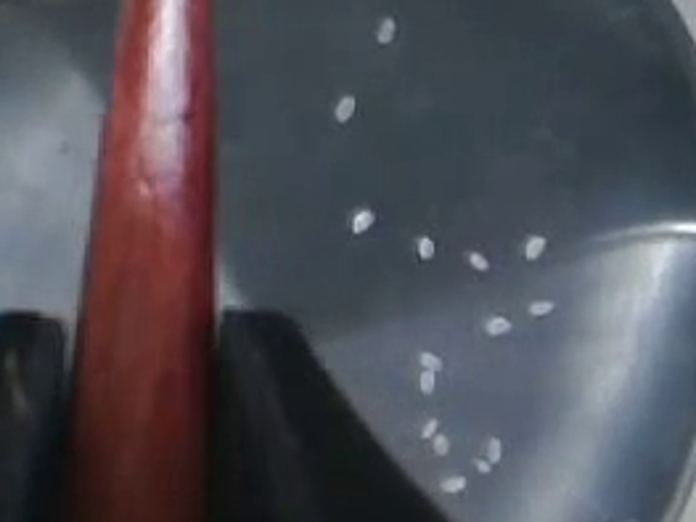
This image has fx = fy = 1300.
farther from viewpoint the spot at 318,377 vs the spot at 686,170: the spot at 686,170
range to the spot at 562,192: 10.5 inches
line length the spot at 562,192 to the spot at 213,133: 6.4 inches
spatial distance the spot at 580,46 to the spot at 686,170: 1.5 inches
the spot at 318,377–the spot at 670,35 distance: 6.8 inches
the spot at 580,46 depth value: 10.0 inches
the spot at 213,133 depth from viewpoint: 4.5 inches
